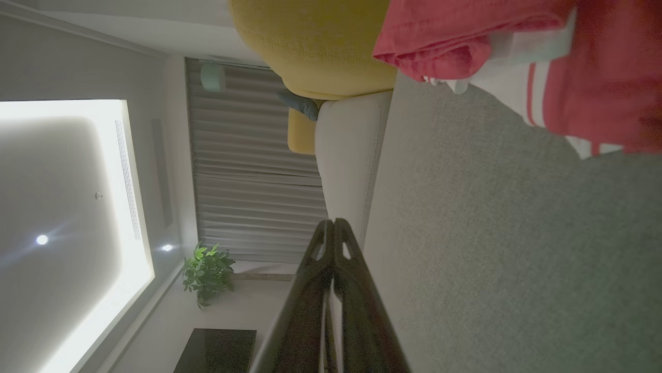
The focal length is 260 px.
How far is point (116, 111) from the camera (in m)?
2.39
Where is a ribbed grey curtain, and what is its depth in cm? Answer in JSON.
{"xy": [253, 170], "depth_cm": 378.7}
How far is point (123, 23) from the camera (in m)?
1.63
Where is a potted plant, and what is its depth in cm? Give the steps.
Location: (207, 272)
Edge pixels: (194, 251), (220, 292)
Apparent size = √((220 - 194)² + (292 - 251)²) = 49 px
True size ≈ 68.8 cm
Distance = focal length · true size / apparent size = 260 · 68.8 / 49 = 365.1 cm
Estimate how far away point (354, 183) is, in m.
0.68
